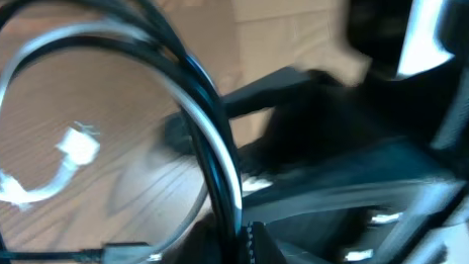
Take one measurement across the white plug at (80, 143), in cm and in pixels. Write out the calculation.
Physical size ≈ 3.3 cm
Edges: (70, 159), (87, 134)
Size in pixels = √((87 - 70)² + (159 - 134)²) = 30 px
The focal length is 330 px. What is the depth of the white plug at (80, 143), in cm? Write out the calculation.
Distance = focal length × physical size / size in pixels = 330 × 3.3 / 30 = 36.3 cm
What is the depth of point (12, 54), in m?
0.29
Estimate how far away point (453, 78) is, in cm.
12.5
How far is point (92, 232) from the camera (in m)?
0.38
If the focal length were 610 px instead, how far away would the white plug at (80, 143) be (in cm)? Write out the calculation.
Distance = focal length × physical size / size in pixels = 610 × 3.3 / 30 = 67.1 cm
